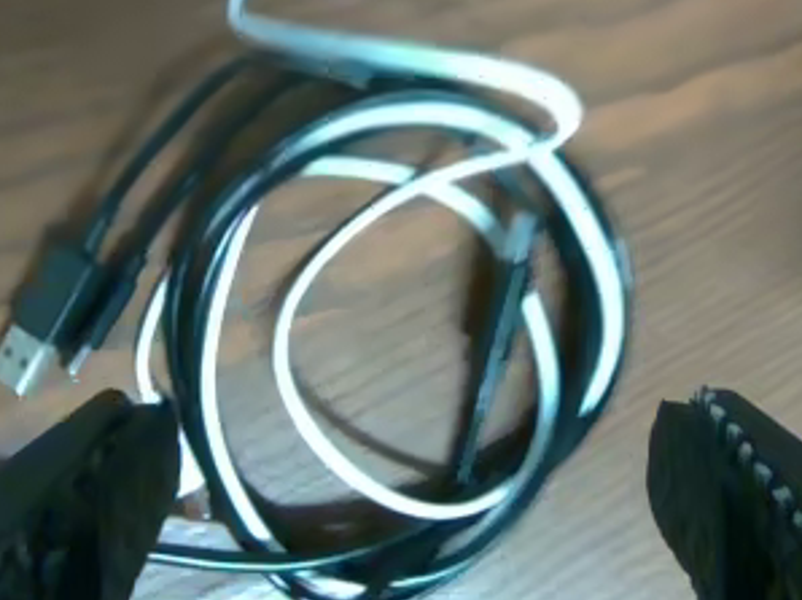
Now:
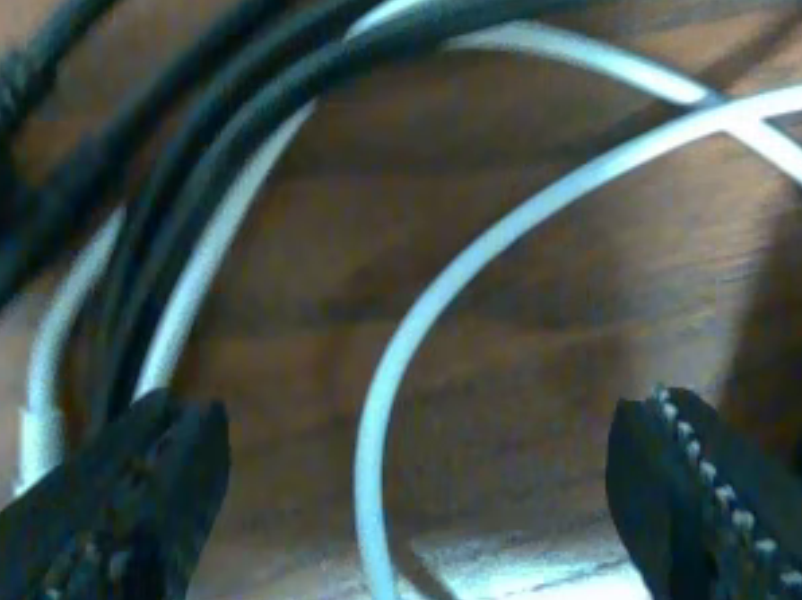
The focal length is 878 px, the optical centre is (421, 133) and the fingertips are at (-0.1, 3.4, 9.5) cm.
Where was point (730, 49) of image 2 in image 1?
[418, 156]
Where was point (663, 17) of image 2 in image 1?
[388, 145]
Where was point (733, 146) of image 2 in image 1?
[425, 199]
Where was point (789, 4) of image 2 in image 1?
[441, 133]
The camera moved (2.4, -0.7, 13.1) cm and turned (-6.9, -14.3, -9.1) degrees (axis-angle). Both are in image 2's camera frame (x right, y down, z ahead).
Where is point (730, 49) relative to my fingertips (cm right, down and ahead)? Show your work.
In image 1: (418, 156)
Lens distortion: small
With the camera's turn undone = (418, 156) rotated by (6.9, 14.3, 9.1) degrees = (646, 66)
Disparity in x = 646 − 730 = -84 px
Pixels from centre = 646 − 421 = 225 px
Depth = (focal length × move right − pixels from centre × move ahead) / disparity = (878 × 2.4 − 225 × 13.1) / (-84) = (2107.2 − 2947.5) / (-84) = -840.3 / (-84) = 10.0 cm
Right of the camera = (x − centre x) × depth / focal length = (730 − 421) × 10.0 / 878 = 3.5 cm
Down from the camera = (y − centre y) × depth / focal length = (49 − 133) × 10.0 / 878 = -1.0 cm
Offset = (right, down, depth) − fingertips = (3.5, -1.0, 10.0) − (-0.1, 3.4, 9.5) = (3.6, -4.4, 0.5) cm
Between the fingers? no
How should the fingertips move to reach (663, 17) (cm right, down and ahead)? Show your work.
In image 1: (388, 145)
Lens distortion: small
With the camera's turn undone = (388, 145) rotated by (6.9, 14.3, 9.1) degrees = (617, 50)
Disparity in x = 617 − 663 = -46 px
Pixels from centre = 617 − 421 = 196 px
Depth = (focal length × move right − pixels from centre × move ahead) / disparity = (878 × 2.4 − 196 × 13.1) / (-46) = (2107.2 − 2567.6) / (-46) = -460.4 / (-46) = 10.0 cm
Right of the camera = (x − centre x) × depth / focal length = (663 − 421) × 10.0 / 878 = 2.8 cm
Down from the camera = (y − centre y) × depth / focal length = (17 − 133) × 10.0 / 878 = -1.3 cm
Offset = (right, down, depth) − fingertips = (2.8, -1.3, 10.0) − (-0.1, 3.4, 9.5) = (2.9, -4.7, 0.5) cm
Between the fingers? no
